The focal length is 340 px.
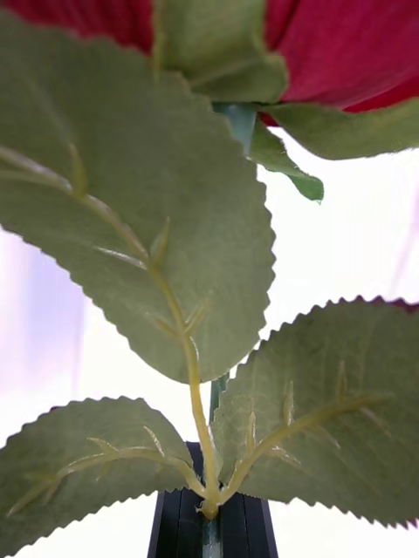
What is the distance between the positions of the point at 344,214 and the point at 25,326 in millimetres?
284

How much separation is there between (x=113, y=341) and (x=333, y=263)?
0.203m

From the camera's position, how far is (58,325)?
0.288 m

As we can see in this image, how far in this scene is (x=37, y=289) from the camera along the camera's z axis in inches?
10.89

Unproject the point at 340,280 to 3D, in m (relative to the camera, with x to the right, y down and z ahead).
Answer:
(0.121, 0.000, 0.307)

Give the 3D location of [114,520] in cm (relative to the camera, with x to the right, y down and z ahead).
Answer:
(-9.7, 25.9, 36.4)

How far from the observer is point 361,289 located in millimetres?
313

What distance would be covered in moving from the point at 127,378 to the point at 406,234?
0.911ft

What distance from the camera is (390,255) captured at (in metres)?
0.305

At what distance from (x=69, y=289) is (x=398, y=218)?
28.6 centimetres

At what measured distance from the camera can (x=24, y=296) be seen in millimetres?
277

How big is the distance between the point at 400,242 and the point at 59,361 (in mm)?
318

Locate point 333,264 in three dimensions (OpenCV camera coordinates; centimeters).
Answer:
(11.3, -1.4, 30.2)

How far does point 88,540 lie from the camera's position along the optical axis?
1.206 feet

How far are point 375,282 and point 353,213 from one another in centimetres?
7.0

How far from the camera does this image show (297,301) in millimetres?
308

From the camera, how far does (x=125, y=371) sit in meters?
0.306

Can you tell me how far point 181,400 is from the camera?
0.321 metres

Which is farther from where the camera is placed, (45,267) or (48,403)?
(48,403)
